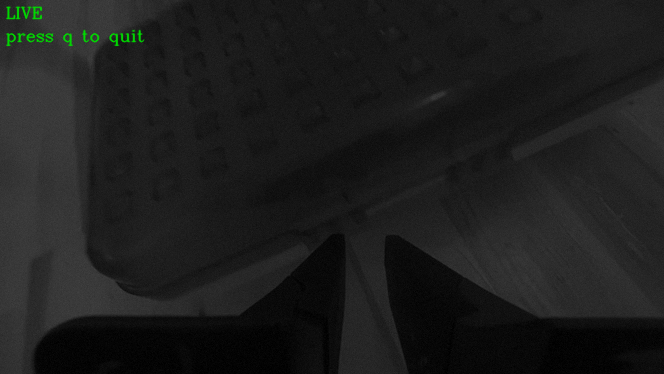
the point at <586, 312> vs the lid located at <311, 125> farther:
the point at <586, 312>
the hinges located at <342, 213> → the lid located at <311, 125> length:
31mm
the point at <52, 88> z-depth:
275mm
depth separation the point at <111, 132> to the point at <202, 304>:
38mm
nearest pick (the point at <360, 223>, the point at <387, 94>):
the point at <387, 94>
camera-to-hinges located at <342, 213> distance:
112mm
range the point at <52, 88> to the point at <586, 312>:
380mm
